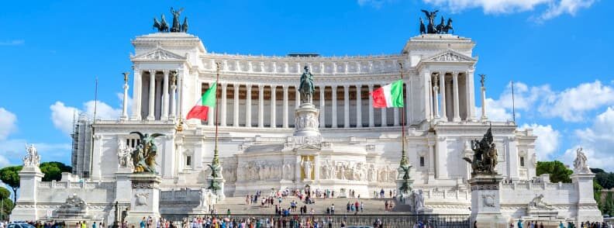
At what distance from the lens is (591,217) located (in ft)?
212

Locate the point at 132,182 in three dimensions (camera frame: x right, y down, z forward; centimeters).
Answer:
(-1054, 414, 4375)

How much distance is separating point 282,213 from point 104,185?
2201 cm

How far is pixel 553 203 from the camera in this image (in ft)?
215

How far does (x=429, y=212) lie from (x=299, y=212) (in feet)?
34.9

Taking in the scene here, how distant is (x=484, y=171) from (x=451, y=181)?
36.8m

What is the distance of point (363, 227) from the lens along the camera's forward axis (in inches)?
1426

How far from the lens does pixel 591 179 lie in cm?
6562

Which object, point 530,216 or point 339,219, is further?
point 530,216

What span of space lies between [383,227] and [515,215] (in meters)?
23.4

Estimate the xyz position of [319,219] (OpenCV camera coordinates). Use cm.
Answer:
(82, 682, 4675)

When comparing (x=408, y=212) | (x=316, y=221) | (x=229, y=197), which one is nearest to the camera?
(x=316, y=221)

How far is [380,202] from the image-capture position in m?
64.4

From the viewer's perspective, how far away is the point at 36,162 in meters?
67.1

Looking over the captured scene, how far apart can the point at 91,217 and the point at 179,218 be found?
1369cm

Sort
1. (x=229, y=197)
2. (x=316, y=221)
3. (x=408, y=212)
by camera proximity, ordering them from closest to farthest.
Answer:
(x=316, y=221), (x=408, y=212), (x=229, y=197)

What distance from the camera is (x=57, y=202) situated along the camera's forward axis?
217ft

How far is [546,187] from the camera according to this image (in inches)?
2596

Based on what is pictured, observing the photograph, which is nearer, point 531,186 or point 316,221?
point 316,221

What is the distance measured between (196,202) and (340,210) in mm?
12109

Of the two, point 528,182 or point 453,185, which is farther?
point 453,185

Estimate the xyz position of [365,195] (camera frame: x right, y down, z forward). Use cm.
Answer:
(628, 877, 7788)

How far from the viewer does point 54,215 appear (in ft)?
203
